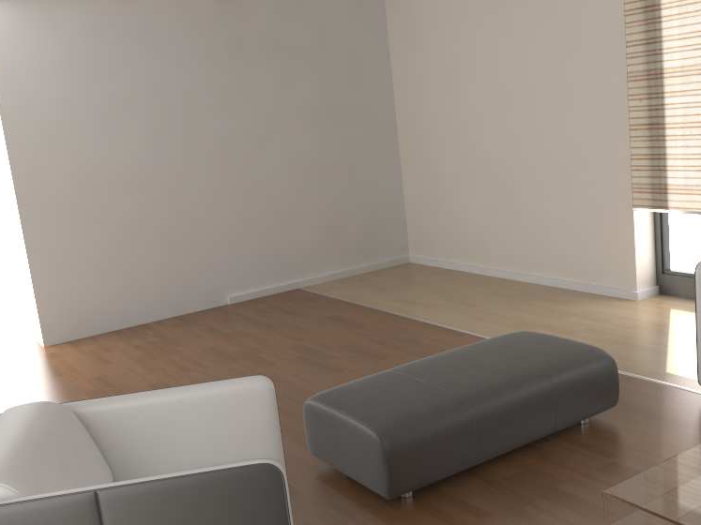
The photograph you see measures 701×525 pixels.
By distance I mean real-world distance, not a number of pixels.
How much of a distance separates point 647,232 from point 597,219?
36 centimetres

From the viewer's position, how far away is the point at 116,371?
5.44 meters

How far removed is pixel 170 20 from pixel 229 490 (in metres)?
5.20

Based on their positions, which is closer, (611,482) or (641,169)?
(611,482)

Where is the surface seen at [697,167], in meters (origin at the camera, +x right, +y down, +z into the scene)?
(2.16, -0.59, 5.11)

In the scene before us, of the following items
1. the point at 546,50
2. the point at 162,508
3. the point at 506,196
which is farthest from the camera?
the point at 506,196

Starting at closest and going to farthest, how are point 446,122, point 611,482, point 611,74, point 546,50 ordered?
point 611,482 → point 611,74 → point 546,50 → point 446,122

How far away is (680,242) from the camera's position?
5631 millimetres

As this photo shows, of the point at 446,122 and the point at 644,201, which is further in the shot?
the point at 446,122

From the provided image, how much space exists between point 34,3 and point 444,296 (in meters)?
3.68

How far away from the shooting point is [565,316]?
5.52 m

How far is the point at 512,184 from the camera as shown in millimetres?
6584

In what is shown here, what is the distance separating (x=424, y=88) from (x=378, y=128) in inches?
23.9

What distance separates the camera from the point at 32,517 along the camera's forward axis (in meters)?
2.07

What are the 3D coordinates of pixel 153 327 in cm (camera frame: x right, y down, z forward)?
(-153, 51, 652)

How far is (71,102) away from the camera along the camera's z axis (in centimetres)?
623

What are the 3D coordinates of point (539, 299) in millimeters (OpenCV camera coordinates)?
(1380, 271, 6041)

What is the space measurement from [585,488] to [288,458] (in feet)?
4.33

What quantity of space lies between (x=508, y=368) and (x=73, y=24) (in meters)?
4.37

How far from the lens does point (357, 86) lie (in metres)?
7.50

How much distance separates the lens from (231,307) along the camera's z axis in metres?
6.90

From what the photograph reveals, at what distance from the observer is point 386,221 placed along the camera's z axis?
7815mm

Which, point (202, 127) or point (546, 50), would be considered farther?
point (202, 127)
